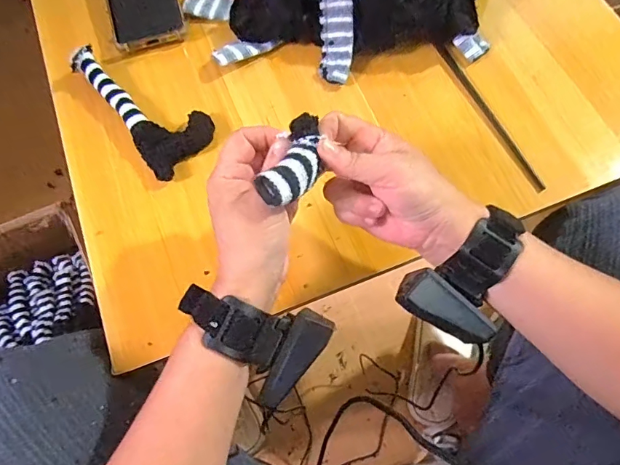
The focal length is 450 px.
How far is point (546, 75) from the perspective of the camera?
1.502 ft

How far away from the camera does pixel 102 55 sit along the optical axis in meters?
0.468

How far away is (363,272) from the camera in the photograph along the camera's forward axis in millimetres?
393

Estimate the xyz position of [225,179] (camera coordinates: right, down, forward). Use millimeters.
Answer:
(-58, -37, 306)

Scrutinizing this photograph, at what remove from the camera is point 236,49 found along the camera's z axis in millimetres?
453

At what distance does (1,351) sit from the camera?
12.86 inches

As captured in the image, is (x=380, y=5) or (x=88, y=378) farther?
(x=380, y=5)

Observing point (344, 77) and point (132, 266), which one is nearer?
point (132, 266)

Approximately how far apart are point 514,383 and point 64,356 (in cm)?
38.4

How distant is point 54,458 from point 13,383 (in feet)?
0.192

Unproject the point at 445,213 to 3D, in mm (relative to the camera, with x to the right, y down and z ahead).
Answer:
(93, -13, 306)

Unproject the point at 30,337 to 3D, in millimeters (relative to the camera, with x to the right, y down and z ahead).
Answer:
(-395, 148, 628)

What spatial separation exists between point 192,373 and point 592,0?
54.5 centimetres

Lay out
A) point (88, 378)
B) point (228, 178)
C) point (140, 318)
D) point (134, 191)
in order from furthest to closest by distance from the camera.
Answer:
point (134, 191)
point (140, 318)
point (88, 378)
point (228, 178)

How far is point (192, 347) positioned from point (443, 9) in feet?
1.250

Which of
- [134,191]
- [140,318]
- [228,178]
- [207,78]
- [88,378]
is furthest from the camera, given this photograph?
[207,78]

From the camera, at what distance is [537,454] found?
37.2 cm

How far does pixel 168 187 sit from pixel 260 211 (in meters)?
0.165

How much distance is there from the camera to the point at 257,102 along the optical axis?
451 mm

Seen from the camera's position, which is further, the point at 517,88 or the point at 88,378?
the point at 517,88

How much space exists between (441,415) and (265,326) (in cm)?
58.9

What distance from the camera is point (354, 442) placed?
0.783 meters

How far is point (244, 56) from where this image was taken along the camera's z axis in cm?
45.7
